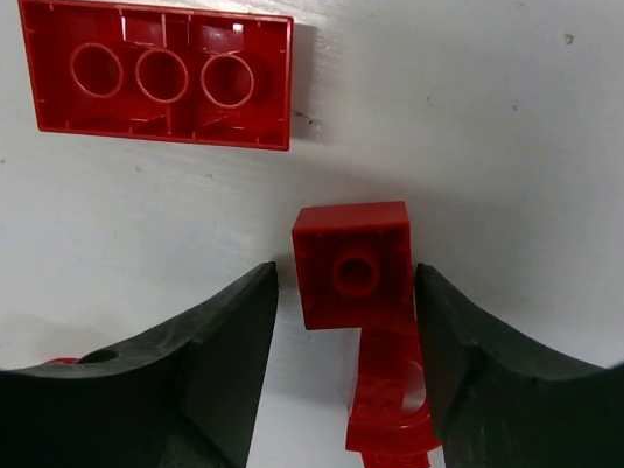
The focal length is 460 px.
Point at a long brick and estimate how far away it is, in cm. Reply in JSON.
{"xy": [158, 72], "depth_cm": 11.0}
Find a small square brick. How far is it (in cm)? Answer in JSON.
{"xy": [352, 265], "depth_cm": 13.3}
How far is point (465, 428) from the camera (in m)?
0.072
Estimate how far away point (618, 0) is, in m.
0.121
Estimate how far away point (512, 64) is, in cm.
12.7
